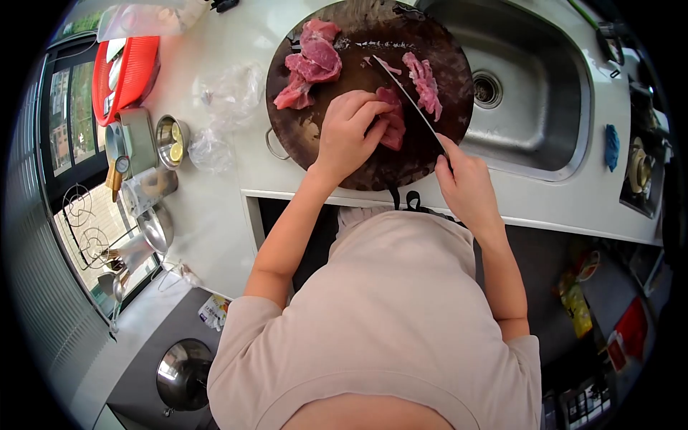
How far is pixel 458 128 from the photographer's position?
28.8cm

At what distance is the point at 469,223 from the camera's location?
23.3 centimetres

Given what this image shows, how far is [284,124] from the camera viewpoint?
1.134ft

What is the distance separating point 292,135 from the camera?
0.352 meters

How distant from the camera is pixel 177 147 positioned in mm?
447

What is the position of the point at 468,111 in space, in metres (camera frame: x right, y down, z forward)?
(0.190, -0.158, 0.272)

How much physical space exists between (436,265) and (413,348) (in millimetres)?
109

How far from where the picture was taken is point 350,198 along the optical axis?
446 mm

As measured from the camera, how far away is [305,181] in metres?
0.319

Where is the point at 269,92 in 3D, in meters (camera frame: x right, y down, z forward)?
(-0.130, -0.211, 0.323)

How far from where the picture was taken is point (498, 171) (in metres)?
0.338

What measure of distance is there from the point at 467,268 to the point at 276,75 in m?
0.448

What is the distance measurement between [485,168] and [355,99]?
17.9 cm

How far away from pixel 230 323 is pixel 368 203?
320 mm

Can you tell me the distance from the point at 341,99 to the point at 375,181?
0.151 m

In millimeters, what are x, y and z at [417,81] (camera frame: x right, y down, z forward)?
(104, -190, 263)

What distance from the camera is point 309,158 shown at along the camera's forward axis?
36.9 centimetres
